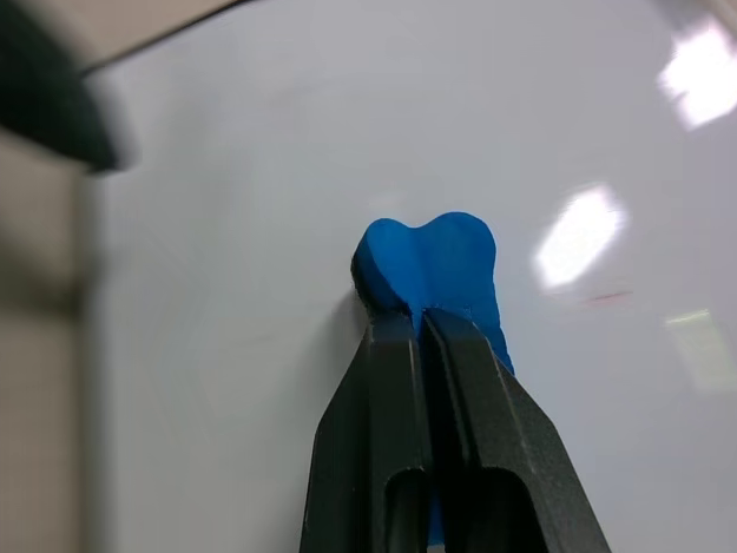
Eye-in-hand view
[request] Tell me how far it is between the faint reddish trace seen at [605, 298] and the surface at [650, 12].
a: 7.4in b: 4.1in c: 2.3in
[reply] b
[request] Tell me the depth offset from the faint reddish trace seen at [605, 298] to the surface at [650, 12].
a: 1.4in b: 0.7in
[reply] a
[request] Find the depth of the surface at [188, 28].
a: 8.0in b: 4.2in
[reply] a
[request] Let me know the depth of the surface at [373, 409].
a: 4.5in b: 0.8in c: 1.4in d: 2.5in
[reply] d
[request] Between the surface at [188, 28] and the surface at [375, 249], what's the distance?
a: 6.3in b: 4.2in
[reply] a
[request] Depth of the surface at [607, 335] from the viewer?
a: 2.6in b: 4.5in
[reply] b
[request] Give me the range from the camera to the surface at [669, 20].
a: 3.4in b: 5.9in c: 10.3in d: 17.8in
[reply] b
